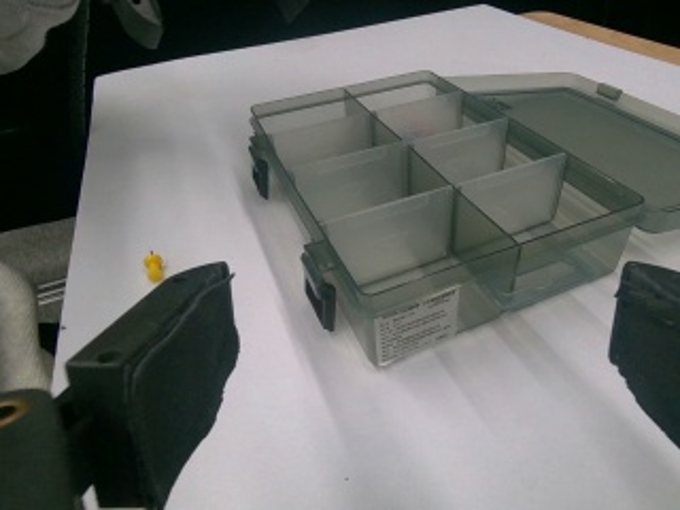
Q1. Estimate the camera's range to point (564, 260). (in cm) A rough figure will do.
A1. 18

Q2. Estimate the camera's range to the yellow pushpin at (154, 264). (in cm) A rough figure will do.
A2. 24

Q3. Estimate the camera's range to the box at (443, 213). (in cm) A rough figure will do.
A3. 21

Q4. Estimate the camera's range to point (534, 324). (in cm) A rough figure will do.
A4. 19

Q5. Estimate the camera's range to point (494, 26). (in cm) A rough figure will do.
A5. 53

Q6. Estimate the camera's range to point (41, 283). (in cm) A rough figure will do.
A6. 134

